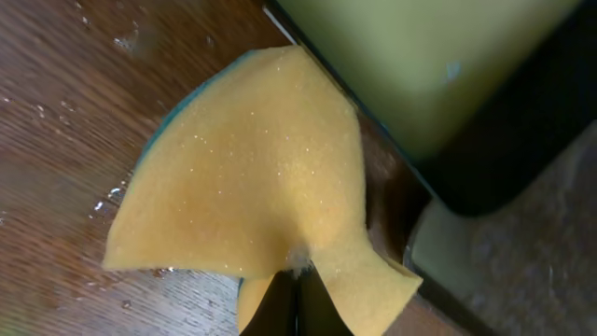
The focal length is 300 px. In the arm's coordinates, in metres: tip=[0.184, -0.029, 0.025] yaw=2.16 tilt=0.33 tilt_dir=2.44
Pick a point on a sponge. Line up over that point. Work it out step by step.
Sponge: at (245, 195)
Spot straight below the gripper: (274, 230)
Offset right in the image ≈ -0.010 m
Offset up in the image ≈ 0.015 m
Image right, in the arm's axes = (cos(yaw), sin(yaw)) = (cos(2.16), sin(2.16)) = (-0.556, 0.831)
Image up, in the arm's axes = (-sin(yaw), cos(yaw)) = (-0.831, -0.556)
Move = offset right · image right + offset up · image up = -0.010 · (-0.556, 0.831) + 0.015 · (-0.831, -0.556) = (-0.007, -0.017) m
Goal = tip + move = (0.184, -0.029) + (-0.007, -0.017) = (0.177, -0.046) m
Length of the move = √((-0.007)² + (-0.017)²) = 0.018 m
Lined up before moving (within 0.02 m)? 0.018 < 0.02, so yes
